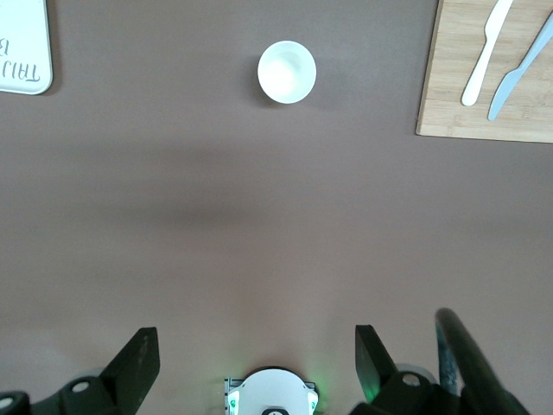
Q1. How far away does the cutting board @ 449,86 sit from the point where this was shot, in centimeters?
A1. 50.8 cm

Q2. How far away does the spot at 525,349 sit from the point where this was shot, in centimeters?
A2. 68.4 cm

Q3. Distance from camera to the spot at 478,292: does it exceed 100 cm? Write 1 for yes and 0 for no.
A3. 0

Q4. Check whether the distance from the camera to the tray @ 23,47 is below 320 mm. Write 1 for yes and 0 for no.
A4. 0

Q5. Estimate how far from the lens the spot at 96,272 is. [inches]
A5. 23.7 in

